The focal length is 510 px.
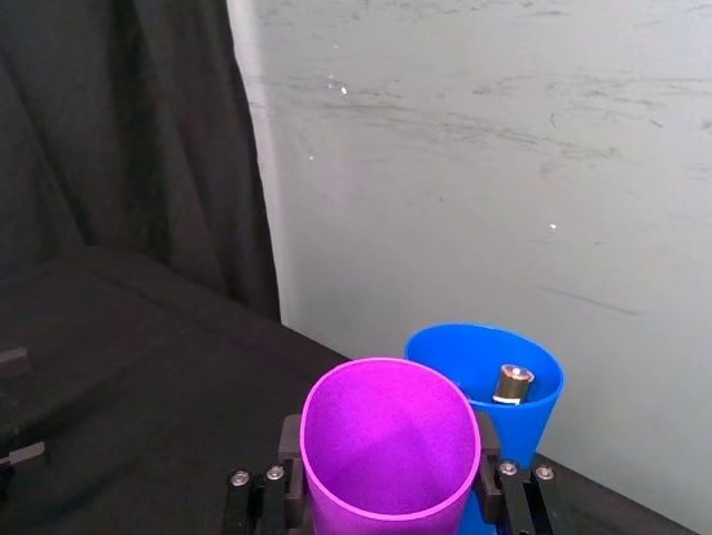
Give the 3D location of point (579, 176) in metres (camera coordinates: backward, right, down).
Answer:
(-0.571, 0.249, -0.101)

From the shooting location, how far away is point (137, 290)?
0.646m

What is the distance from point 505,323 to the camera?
2.396 ft

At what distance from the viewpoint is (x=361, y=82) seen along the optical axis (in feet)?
2.324

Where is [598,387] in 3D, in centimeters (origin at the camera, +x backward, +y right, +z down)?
(-67.5, 32.1, 15.9)

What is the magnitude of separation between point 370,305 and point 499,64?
1.529 feet

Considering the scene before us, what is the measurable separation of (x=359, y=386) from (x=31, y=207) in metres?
0.717

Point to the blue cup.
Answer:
[511,397]

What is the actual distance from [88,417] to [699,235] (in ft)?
2.030

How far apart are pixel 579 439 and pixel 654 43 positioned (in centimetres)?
52.8

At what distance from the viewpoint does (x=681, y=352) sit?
1.914 ft

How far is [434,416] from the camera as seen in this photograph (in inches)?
6.41

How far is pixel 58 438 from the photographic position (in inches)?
17.23

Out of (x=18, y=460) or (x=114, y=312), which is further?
(x=114, y=312)

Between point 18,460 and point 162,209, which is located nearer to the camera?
point 18,460

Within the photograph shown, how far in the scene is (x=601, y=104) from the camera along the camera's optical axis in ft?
1.719

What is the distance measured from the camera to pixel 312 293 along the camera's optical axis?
100.6 cm

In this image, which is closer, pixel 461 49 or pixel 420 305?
pixel 461 49
